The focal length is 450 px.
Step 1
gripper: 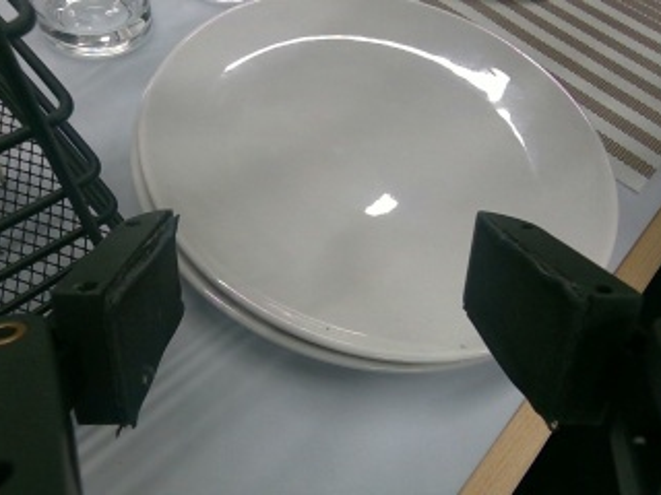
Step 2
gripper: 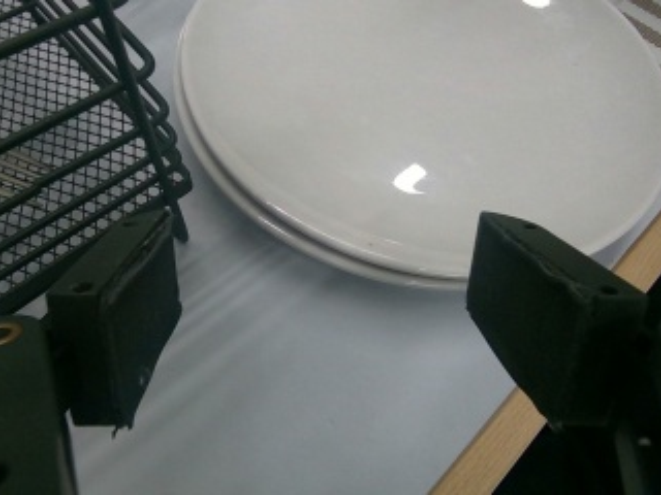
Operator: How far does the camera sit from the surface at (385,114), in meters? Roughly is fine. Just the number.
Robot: 0.20
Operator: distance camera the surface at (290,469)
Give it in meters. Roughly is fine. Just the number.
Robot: 0.14
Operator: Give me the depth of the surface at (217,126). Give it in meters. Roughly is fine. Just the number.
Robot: 0.17
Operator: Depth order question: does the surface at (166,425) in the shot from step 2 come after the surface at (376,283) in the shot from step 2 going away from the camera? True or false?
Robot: false
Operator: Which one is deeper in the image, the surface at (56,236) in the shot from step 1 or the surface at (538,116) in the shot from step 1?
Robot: surface at (538,116) in the shot from step 1
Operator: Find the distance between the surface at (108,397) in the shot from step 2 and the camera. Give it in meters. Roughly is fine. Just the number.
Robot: 0.07
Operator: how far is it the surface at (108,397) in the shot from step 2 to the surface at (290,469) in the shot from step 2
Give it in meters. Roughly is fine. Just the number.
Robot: 0.08
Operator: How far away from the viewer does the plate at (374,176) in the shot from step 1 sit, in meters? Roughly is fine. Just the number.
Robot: 0.21
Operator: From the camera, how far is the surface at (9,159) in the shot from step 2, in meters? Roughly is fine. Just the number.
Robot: 0.15
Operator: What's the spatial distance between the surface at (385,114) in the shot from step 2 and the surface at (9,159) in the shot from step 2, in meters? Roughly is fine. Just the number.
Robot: 0.15
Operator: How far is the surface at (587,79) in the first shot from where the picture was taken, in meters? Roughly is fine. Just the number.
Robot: 0.28
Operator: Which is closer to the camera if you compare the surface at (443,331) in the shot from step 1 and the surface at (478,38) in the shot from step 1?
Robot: surface at (443,331) in the shot from step 1
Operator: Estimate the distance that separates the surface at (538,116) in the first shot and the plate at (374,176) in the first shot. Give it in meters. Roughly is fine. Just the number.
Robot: 0.09
